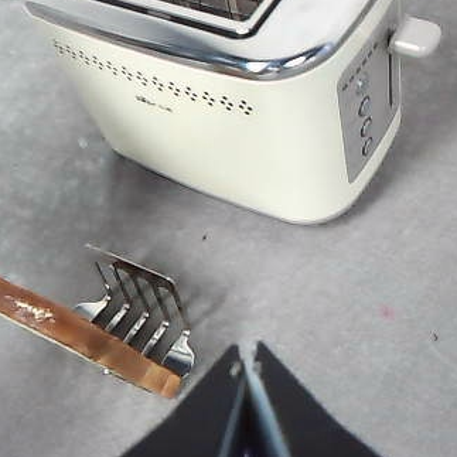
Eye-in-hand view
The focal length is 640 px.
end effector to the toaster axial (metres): 0.277
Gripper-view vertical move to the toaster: up
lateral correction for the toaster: left
